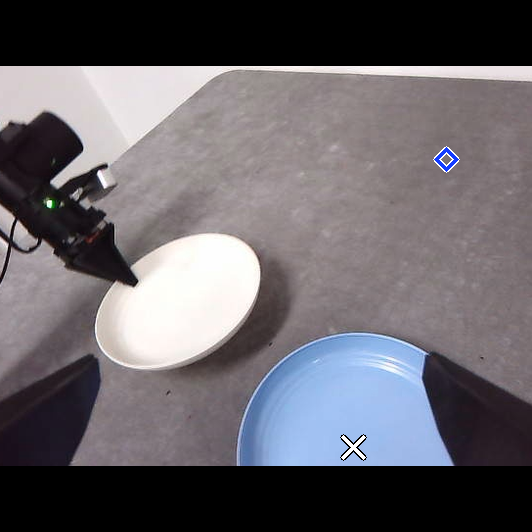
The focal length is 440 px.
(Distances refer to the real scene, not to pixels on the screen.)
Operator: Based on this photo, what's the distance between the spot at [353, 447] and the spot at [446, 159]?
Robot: 0.385m
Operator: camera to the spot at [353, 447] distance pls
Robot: 0.377m
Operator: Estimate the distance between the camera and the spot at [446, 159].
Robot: 0.572m
